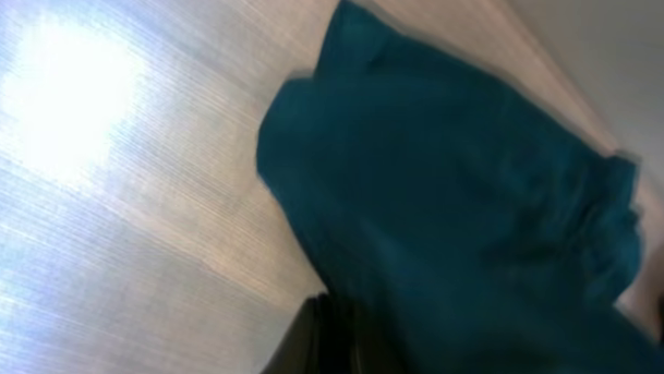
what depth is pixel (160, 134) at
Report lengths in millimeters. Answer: 260
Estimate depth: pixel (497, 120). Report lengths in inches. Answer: 15
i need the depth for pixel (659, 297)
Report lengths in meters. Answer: 0.51
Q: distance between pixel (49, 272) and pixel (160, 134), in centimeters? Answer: 12
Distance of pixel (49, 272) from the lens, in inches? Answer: 9
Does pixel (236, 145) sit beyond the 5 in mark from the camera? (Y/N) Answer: Y
